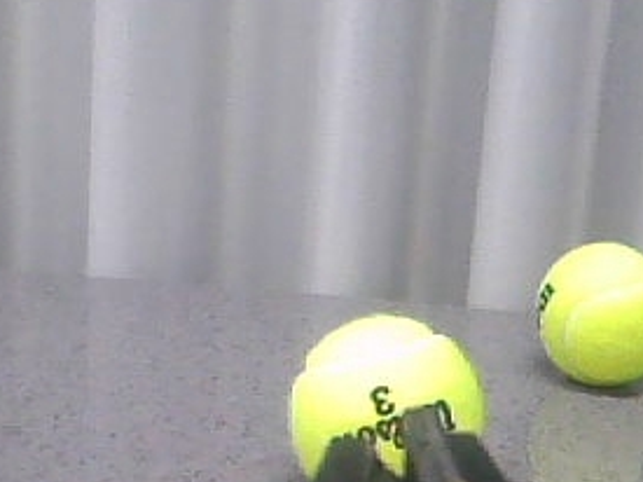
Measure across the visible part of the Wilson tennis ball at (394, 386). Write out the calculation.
Physical size ≈ 6.4 cm
Edge pixels: (292, 438), (464, 352)
Apparent size = √((464 - 292)² + (438 - 352)²) = 192 px
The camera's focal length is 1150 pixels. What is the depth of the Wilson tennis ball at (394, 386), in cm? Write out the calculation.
Distance from the camera = focal length × physical size / apparent size = 1150 × 6.4 / 192 = 38.3 cm
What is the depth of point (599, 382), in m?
0.538
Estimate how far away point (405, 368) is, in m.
0.374
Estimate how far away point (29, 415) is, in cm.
46.7
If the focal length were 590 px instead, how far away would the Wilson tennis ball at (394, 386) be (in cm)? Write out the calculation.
Distance from the camera = focal length × physical size / apparent size = 590 × 6.4 / 192 = 19.7 cm
